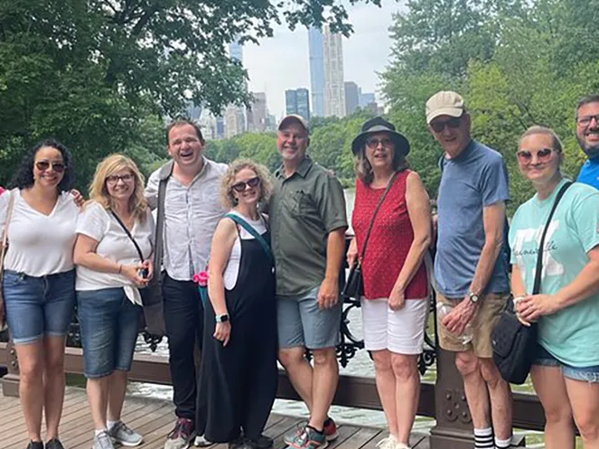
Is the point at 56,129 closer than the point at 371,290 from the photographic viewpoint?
No

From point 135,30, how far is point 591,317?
10962 mm

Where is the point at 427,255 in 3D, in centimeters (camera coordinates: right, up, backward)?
(56, -13, -316)

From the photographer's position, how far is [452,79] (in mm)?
39535

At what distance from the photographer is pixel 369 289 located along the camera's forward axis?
125 inches

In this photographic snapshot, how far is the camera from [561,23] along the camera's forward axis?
68.5ft

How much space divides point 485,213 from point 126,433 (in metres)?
2.19

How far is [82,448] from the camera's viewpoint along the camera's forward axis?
147 inches

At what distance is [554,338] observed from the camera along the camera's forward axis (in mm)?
2448

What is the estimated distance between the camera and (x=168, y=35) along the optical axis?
12666mm

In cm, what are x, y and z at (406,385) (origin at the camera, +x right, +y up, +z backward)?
(46, -70, -312)

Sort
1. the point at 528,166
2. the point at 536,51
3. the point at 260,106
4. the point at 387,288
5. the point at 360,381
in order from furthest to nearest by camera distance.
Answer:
the point at 536,51
the point at 260,106
the point at 360,381
the point at 387,288
the point at 528,166

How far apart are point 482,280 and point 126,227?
1.70 meters

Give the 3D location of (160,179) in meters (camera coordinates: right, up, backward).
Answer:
(-0.69, 0.22, -3.61)

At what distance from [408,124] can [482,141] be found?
622 cm

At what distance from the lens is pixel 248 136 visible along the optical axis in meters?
21.9

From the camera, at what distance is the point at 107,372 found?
3.50m

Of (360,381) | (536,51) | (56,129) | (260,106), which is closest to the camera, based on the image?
(360,381)

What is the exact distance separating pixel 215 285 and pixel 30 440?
121 cm

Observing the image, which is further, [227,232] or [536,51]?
[536,51]

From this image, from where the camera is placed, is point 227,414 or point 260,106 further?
point 260,106

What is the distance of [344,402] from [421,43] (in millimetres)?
42996

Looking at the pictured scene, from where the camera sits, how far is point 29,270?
332cm
